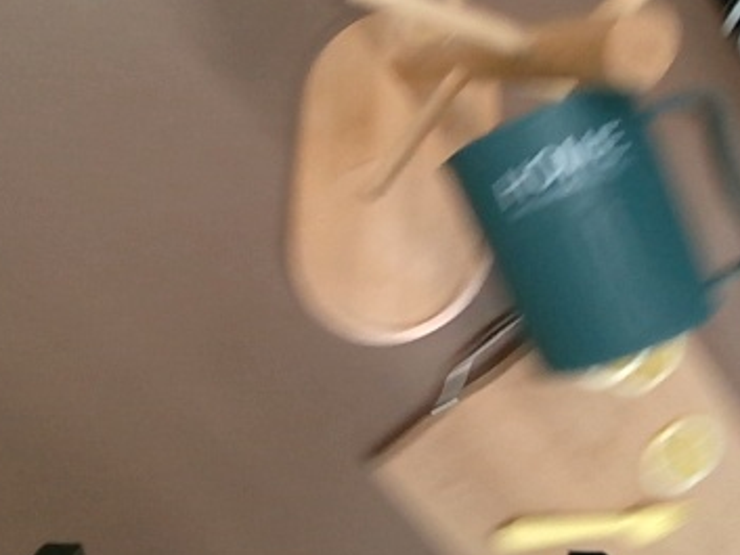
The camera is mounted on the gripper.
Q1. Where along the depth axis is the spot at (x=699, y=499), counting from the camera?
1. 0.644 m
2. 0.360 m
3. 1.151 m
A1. 1

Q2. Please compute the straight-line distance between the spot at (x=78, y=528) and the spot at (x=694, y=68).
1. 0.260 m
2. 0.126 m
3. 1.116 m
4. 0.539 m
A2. 4

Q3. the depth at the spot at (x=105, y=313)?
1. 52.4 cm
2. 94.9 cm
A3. 1

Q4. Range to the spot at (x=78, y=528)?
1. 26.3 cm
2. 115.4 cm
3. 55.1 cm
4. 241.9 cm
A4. 3

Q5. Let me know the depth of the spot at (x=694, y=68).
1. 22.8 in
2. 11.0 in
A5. 1

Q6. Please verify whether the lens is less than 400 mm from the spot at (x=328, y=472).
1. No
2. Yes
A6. 1

